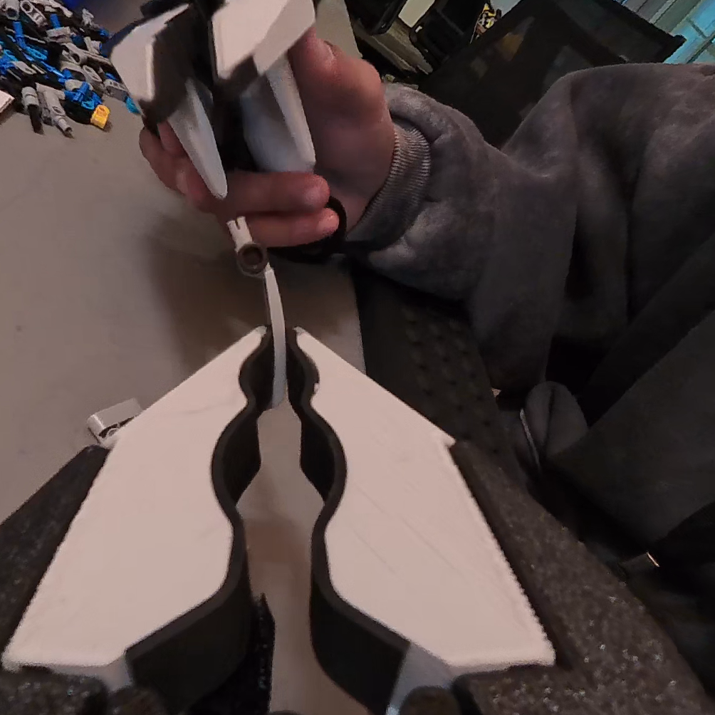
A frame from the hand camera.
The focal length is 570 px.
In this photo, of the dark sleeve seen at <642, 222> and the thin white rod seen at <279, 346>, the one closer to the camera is the thin white rod.
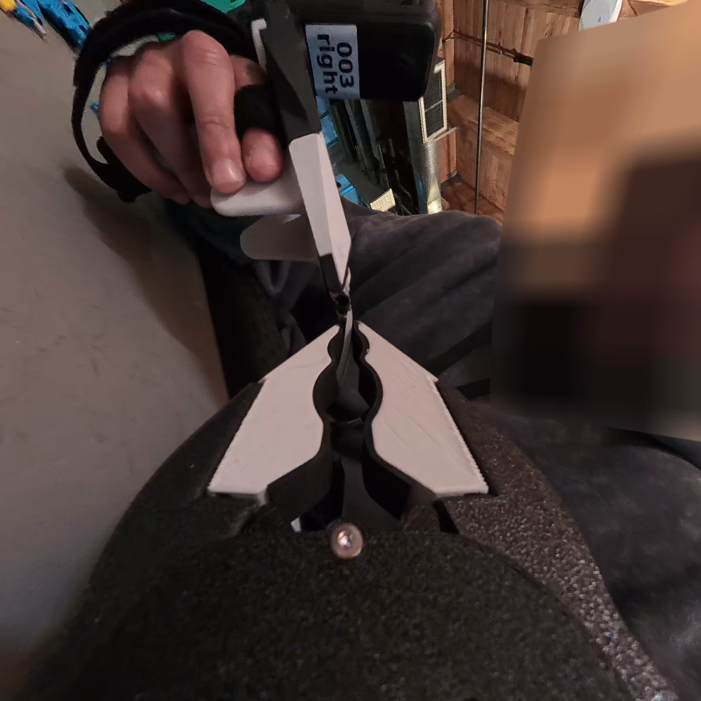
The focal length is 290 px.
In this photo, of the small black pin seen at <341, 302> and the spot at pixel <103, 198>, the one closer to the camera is the small black pin seen at <341, 302>.
